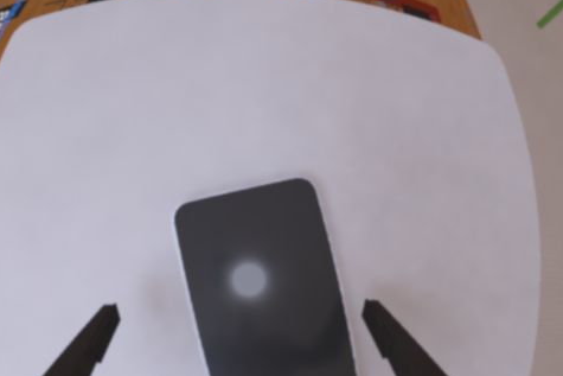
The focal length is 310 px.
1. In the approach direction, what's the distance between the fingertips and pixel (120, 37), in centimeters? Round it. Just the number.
11
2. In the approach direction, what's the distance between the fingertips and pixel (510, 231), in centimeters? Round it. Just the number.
4
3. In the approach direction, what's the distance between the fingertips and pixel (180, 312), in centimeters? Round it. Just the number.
2
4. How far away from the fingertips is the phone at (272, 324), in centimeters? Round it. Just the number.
2
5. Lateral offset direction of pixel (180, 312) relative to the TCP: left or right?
left
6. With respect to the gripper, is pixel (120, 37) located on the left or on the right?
left
